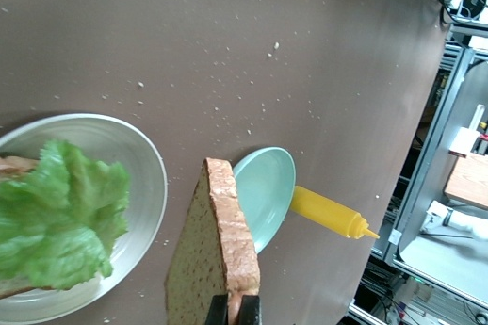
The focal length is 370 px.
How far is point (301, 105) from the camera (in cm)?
62.5
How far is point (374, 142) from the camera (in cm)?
103.5
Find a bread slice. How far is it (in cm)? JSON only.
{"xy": [215, 263], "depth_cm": 17.4}
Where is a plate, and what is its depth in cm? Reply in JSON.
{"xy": [266, 173], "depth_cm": 59.2}
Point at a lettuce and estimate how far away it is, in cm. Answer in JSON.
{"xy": [52, 223], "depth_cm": 29.1}
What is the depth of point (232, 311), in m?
0.149
